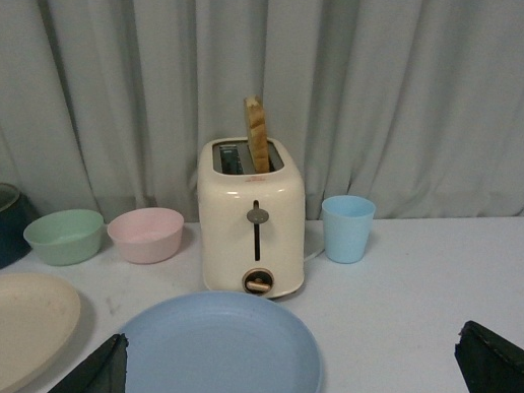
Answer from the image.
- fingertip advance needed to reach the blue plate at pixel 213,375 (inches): 8.6
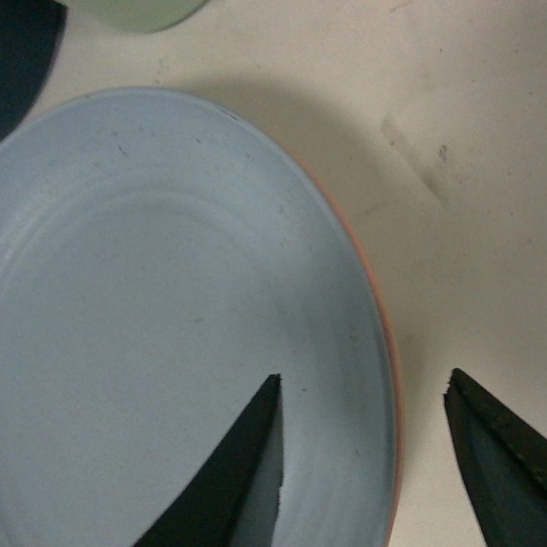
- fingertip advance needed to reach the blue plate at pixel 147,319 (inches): 3.1
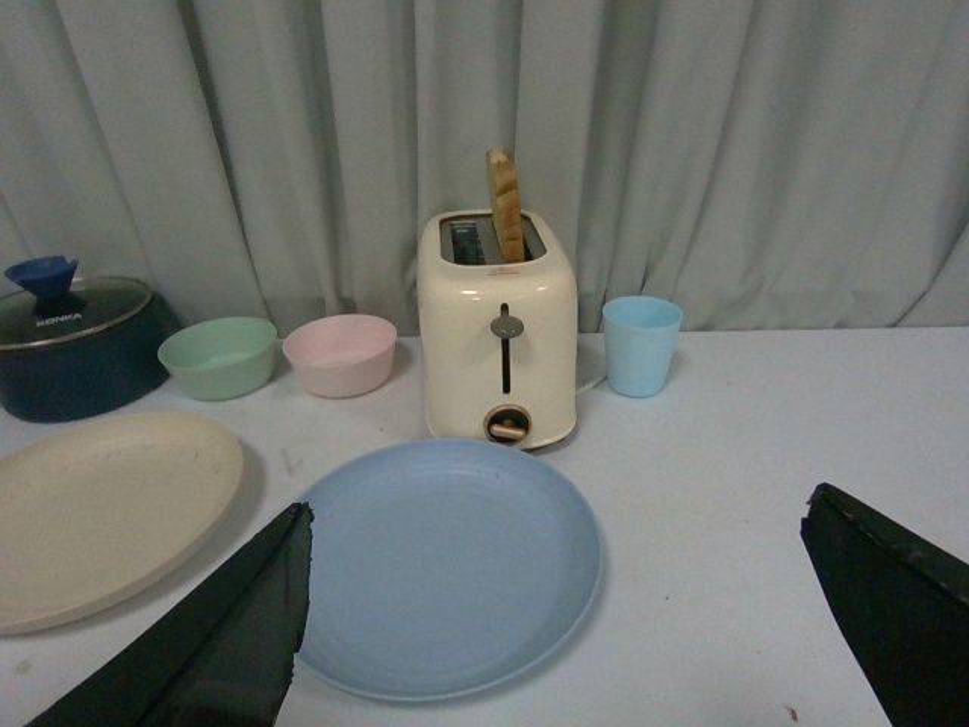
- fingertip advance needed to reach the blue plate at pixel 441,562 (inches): 8.7
